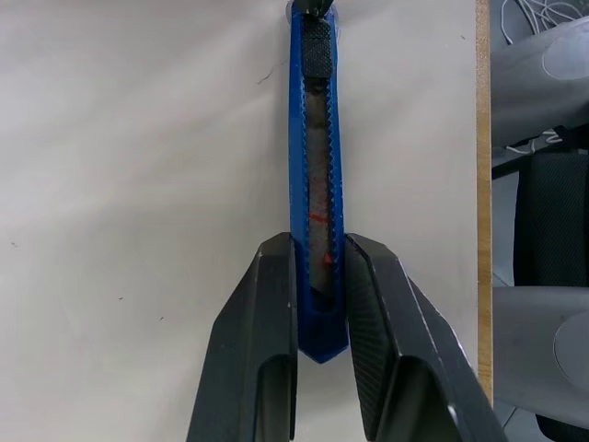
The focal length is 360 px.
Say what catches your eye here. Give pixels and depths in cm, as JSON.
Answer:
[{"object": "cutter", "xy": [316, 184], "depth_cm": 9.7}]

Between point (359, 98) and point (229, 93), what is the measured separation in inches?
1.69

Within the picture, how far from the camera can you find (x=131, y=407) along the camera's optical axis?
92 millimetres

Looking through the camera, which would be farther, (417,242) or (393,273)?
(417,242)

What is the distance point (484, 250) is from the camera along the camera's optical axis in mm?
115

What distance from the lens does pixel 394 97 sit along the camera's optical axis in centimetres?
12.2

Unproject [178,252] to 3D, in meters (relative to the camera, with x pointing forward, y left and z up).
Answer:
(0.101, 0.032, -0.008)

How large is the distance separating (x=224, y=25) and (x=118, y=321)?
0.096 metres

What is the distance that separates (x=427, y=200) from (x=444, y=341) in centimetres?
6.4

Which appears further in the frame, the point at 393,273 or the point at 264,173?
the point at 264,173

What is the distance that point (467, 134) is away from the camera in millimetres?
124

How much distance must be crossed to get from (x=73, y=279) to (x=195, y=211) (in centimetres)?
3.7

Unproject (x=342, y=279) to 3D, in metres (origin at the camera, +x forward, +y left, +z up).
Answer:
(0.091, -0.012, -0.014)

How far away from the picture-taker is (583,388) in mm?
266

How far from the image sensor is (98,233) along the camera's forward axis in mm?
98

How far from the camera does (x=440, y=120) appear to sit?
0.123 m

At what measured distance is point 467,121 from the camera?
0.125 metres

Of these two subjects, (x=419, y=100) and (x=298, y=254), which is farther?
(x=419, y=100)
